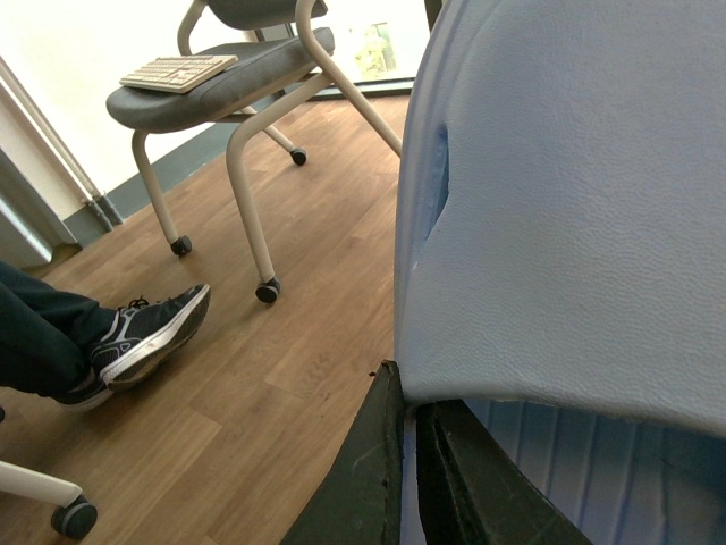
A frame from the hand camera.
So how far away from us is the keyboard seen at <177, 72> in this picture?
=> 811 millimeters
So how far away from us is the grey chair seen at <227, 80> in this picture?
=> 753 millimeters
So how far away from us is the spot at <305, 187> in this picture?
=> 1390 millimeters
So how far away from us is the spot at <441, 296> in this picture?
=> 80 millimeters
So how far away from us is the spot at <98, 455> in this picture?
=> 805 millimeters
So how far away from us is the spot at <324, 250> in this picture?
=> 1093 millimeters
